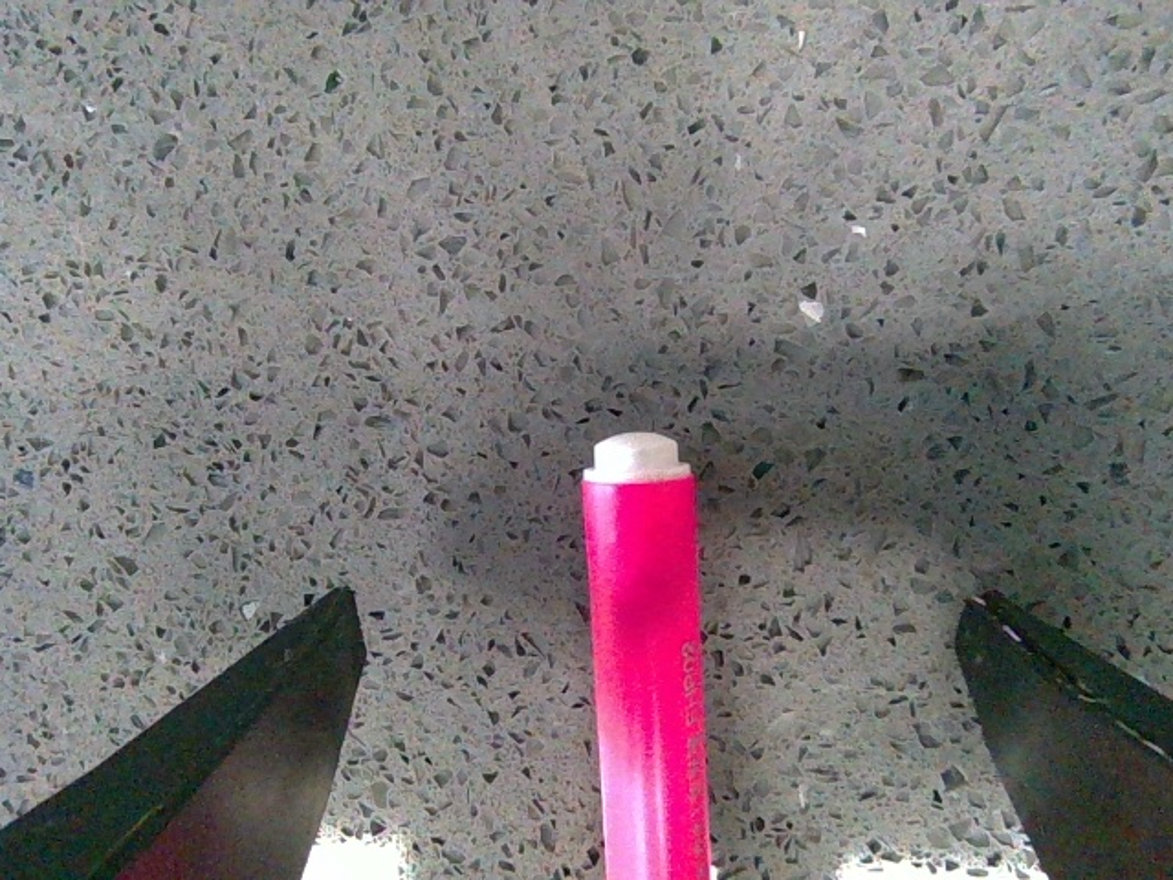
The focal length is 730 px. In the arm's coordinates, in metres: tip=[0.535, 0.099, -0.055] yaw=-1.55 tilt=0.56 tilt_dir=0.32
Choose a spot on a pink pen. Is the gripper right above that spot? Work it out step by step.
Pink pen: pixel (647, 660)
Spot straight below the gripper: (644, 612)
Offset right in the picture: about 0.001 m
Offset up in the picture: about -0.006 m
Picture right, in the arm's axes = (cos(yaw), sin(yaw)) = (cos(-1.55), sin(-1.55)) = (0.021, -1.000)
Picture up, in the arm's axes = (-sin(yaw), cos(yaw)) = (1.000, 0.021)
Move = offset right * picture right + offset up * picture up = 0.001 * (0.021, -1.000) + (-0.006) * (1.000, 0.021) = (-0.006, -0.001) m
Target = tip + move = (0.535, 0.099) + (-0.006, -0.001) = (0.529, 0.098) m
Length of the move = sqrt((-0.006)^2 + (-0.001)^2) = 0.006 m
Lined up (within 0.02 m)? 0.006 < 0.02, so yes
